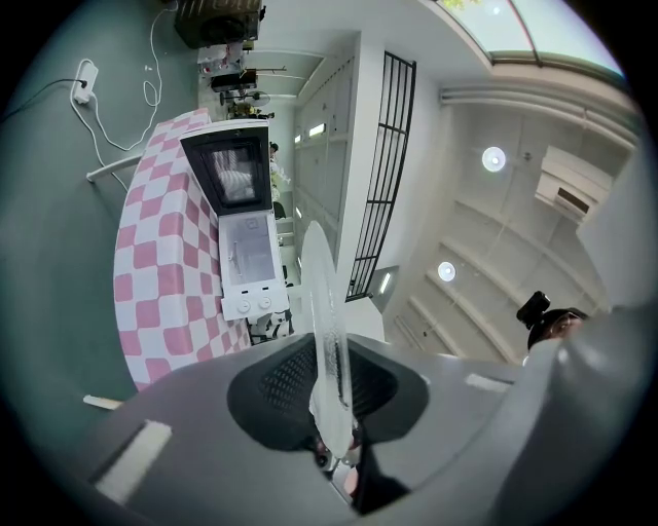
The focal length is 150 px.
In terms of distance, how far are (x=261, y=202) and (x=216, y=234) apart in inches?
9.05

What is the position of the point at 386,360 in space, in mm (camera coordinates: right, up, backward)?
(30, -50, -66)

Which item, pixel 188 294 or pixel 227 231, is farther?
pixel 227 231

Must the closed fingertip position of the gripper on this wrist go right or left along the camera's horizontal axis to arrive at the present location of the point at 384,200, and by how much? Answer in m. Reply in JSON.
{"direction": "right", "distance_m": 1.195}

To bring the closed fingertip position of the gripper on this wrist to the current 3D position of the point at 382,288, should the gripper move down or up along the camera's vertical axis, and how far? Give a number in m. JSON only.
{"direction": "down", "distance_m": 0.822}

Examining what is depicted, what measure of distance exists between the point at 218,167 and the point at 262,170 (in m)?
0.146

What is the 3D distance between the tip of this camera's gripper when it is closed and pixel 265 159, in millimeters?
531

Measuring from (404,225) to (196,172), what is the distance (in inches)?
150.17

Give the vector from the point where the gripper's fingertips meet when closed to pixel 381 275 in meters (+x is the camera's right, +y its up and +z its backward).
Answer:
(1.601, -0.409, -4.154)

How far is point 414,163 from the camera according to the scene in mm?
2685

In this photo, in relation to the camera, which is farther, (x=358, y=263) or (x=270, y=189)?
(x=358, y=263)

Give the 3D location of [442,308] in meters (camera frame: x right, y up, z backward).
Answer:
(3.306, -1.390, -3.667)

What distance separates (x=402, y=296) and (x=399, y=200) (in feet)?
9.945

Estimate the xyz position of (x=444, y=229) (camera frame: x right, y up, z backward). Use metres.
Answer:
(3.298, 0.837, -3.641)

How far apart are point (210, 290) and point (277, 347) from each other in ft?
1.649

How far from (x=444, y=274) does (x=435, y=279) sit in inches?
32.66

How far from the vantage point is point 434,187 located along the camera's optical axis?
3.015 meters

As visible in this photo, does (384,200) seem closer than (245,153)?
No

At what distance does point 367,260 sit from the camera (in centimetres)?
371.1

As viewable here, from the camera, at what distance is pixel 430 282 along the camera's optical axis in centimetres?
406.7

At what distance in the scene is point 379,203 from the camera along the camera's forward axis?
9.807 feet

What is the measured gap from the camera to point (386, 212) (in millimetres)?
3103

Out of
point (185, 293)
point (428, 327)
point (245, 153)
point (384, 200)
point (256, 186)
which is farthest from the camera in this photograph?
point (428, 327)

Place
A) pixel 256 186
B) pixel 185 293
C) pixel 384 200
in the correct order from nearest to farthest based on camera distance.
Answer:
pixel 185 293 → pixel 256 186 → pixel 384 200

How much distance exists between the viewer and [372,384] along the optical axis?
0.067 m

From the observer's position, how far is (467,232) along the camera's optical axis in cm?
304.6

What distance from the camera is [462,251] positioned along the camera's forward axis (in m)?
3.134
